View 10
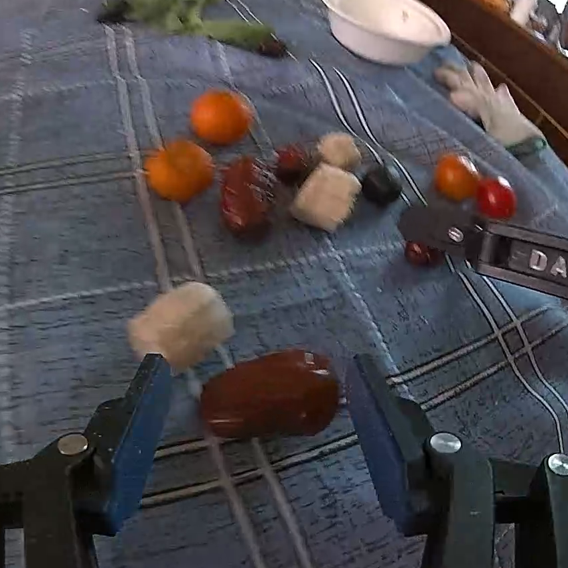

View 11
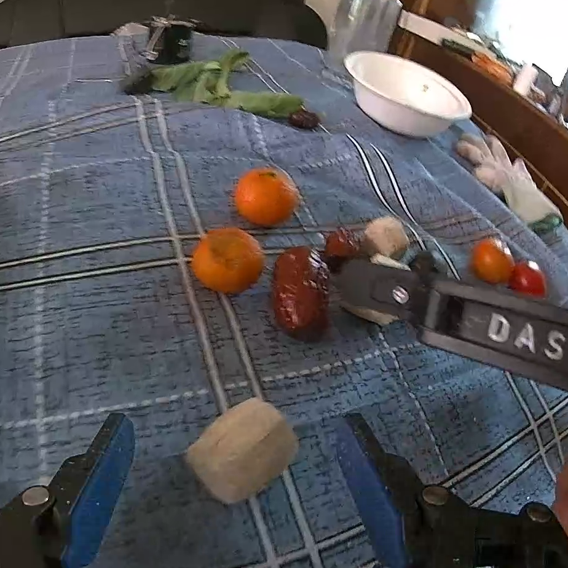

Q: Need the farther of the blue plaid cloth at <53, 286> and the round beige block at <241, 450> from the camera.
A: The blue plaid cloth is the more distant one.
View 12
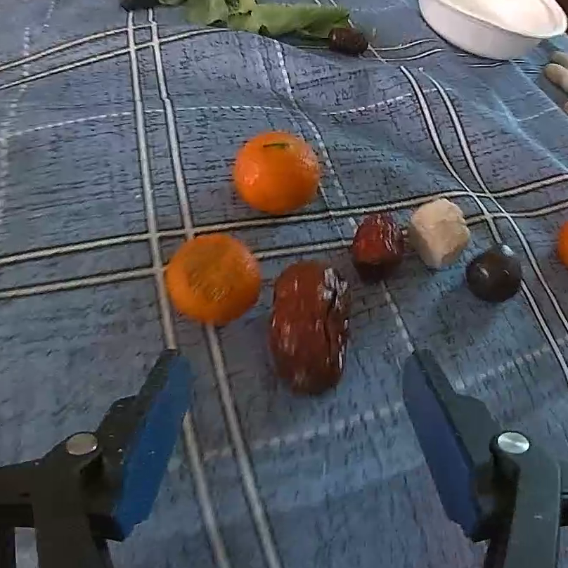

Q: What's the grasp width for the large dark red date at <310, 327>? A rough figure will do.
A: Maybe 25 millimeters.
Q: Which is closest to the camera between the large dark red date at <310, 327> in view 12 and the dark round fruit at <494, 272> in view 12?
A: I'd say the large dark red date.
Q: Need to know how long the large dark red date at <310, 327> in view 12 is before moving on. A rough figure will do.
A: That's around 44 millimeters.
